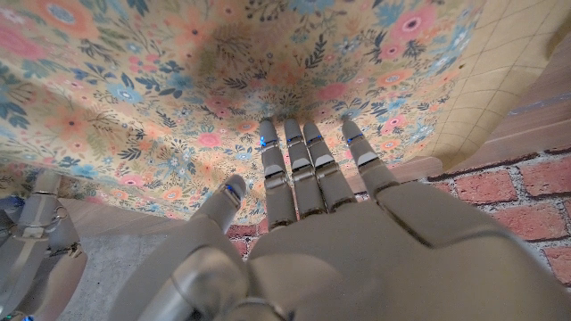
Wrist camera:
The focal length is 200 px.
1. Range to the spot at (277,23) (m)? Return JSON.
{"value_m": 0.094}
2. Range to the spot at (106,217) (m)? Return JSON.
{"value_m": 0.453}
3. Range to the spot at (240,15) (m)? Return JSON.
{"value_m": 0.090}
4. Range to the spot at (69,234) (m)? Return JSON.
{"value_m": 0.235}
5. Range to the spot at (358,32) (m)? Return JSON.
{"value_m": 0.103}
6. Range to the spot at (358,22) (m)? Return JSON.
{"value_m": 0.100}
